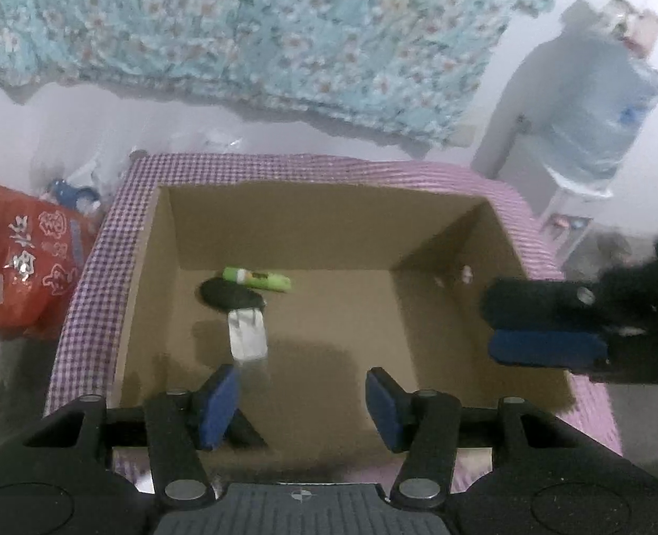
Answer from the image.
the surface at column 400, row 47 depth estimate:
820 mm
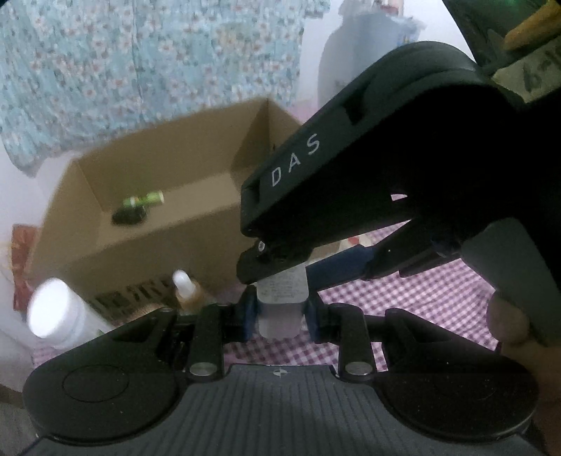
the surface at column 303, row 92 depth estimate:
994 mm
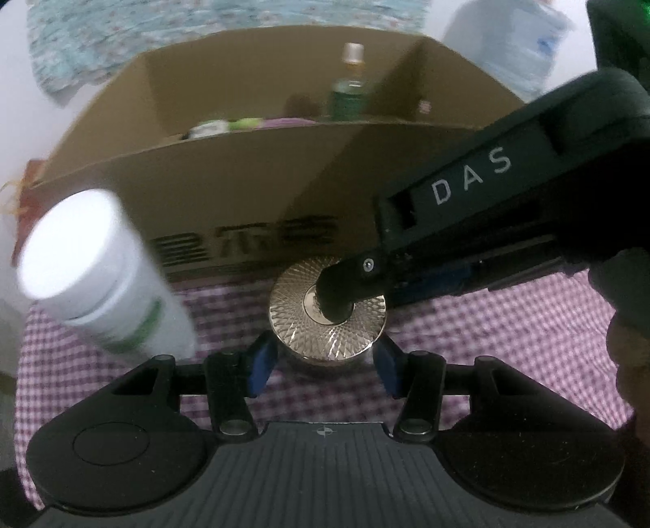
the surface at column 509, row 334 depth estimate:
204 mm
